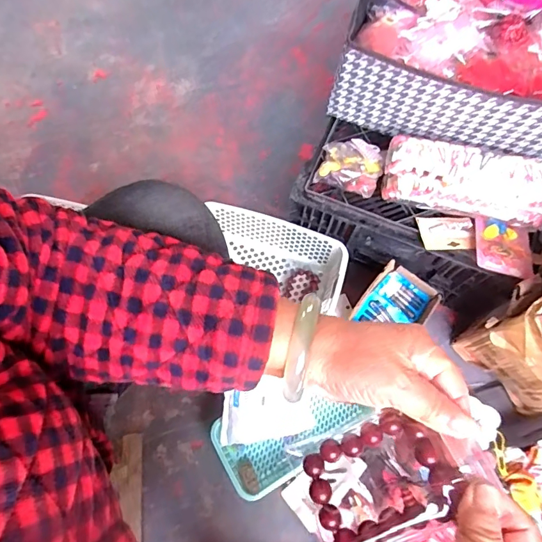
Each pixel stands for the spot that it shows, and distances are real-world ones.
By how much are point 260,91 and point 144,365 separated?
870 mm

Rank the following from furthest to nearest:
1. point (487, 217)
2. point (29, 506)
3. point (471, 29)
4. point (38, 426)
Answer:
1. point (487, 217)
2. point (471, 29)
3. point (38, 426)
4. point (29, 506)

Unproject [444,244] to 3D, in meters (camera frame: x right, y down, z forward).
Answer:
(0.268, -0.043, 0.676)

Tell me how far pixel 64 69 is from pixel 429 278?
104.9cm

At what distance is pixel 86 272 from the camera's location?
0.899 feet

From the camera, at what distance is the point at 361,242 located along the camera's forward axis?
0.771 metres

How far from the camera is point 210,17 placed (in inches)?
42.66

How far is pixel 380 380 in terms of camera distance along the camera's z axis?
10.02 inches

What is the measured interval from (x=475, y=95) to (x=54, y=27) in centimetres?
113.5

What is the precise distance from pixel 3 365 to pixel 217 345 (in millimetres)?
123

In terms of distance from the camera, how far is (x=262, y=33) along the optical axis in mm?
1080

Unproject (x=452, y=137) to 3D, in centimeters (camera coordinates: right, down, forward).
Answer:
(28.6, -21.4, 68.1)

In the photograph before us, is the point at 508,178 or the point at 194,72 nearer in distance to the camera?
the point at 508,178

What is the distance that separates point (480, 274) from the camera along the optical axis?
2.288 ft

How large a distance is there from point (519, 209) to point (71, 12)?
1206 millimetres

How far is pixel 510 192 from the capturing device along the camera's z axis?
2.058ft

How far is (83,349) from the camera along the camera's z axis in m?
0.277

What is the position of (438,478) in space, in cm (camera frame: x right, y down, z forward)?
(9.8, 12.2, 26.4)

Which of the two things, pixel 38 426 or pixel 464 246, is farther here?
pixel 464 246

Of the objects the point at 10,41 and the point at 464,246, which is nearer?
the point at 464,246

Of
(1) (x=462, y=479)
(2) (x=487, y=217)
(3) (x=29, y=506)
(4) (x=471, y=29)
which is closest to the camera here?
(3) (x=29, y=506)

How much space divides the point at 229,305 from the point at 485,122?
1.749ft

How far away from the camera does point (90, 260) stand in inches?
10.90
